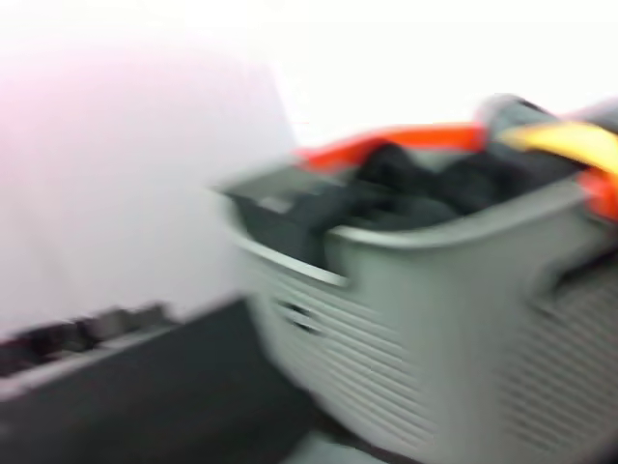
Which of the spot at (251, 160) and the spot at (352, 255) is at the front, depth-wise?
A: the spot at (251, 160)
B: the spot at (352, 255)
B
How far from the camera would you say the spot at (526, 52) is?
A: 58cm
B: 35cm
A
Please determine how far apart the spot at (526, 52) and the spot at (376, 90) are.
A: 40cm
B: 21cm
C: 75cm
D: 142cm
B
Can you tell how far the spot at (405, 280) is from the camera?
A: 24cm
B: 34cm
B
